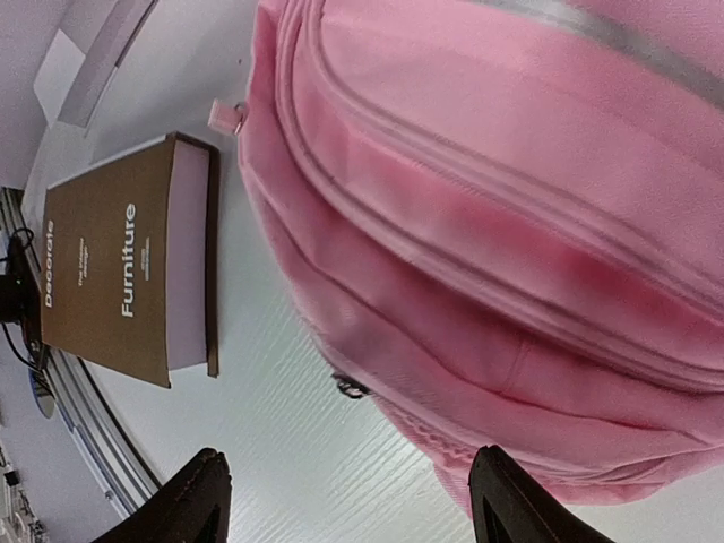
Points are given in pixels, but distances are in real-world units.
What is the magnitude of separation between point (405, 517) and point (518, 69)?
0.725ft

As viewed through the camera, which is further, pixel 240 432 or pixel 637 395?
pixel 240 432

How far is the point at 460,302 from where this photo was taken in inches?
4.78

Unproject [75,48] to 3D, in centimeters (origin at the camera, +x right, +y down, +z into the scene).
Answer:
(-30.5, -24.6, 30.1)

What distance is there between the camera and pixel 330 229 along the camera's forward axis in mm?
134

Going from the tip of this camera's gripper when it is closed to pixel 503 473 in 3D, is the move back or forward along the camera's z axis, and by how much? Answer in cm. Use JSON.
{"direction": "back", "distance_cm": 2.0}

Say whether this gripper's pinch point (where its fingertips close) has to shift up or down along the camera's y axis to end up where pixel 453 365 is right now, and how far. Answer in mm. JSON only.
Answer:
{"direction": "up", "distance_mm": 22}

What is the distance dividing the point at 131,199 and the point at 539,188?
0.23 metres

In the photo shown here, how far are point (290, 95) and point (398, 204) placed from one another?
6.7cm

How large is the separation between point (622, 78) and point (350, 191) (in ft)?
0.32

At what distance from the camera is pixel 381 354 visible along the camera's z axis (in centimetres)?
12.1

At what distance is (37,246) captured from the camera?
15.45 inches

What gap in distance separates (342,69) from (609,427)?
148 millimetres

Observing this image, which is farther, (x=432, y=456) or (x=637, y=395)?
(x=432, y=456)

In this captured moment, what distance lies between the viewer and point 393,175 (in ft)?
0.42

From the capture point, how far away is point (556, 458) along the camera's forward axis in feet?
0.33

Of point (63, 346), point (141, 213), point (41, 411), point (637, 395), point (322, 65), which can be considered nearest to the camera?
point (637, 395)

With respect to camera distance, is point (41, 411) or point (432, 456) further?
point (41, 411)

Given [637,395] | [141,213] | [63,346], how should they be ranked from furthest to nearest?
[63,346] > [141,213] > [637,395]

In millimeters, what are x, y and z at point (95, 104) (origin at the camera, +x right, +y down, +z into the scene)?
(-280, -182, 332)

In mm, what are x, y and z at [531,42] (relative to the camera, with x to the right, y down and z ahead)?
(55, -71, 97)

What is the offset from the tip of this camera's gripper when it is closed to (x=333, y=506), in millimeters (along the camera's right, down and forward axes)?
(-15, 92, 116)

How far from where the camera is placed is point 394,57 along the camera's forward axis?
0.12 meters

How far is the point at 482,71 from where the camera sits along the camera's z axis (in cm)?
10.5

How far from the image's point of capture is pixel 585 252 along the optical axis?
10.3 centimetres

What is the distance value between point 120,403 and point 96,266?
0.468 feet

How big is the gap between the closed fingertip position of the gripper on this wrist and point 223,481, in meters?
0.04
